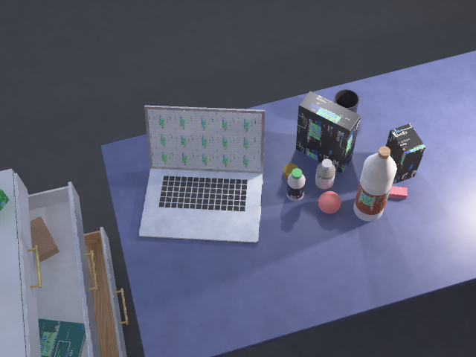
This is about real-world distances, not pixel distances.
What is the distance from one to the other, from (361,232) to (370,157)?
0.270 m

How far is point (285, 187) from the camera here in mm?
1953

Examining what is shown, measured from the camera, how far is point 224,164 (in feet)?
6.433

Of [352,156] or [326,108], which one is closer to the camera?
[326,108]

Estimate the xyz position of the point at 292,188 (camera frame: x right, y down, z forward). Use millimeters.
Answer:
(162, 30, 1866)

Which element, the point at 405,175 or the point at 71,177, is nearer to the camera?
the point at 405,175

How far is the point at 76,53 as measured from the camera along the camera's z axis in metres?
3.349

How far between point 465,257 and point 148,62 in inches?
80.37

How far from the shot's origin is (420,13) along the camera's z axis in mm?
3405

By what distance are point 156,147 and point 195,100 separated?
1.243m

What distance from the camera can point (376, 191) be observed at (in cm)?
173.0

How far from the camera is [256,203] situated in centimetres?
191.3

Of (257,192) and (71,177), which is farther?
(71,177)

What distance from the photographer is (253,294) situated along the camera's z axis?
1.776 meters

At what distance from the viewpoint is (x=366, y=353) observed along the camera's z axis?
2466mm

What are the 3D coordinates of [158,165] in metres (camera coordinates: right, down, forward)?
(-0.249, -0.041, 1.984)

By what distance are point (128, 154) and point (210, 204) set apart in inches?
13.17
